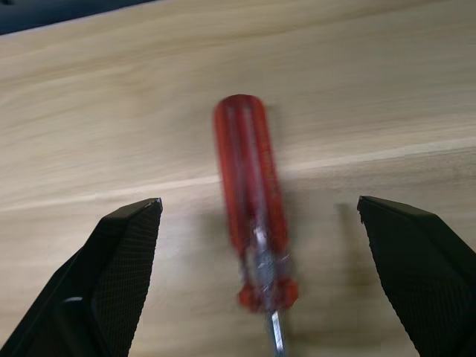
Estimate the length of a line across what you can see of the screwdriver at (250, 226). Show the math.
Physical size ≈ 2.4 cm
Edges: (229, 230), (286, 221)
Apparent size = √((286 − 229)² + (230 − 221)²) = 58 px
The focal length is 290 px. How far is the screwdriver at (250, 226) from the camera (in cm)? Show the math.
Depth = focal length × physical size / apparent size = 290 × 2.4 / 58 = 12.0 cm
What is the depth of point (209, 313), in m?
0.13
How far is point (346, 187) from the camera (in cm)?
13.1
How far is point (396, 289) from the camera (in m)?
0.08
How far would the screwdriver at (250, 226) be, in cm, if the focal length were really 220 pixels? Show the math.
Depth = focal length × physical size / apparent size = 220 × 2.4 / 58 = 9.1 cm
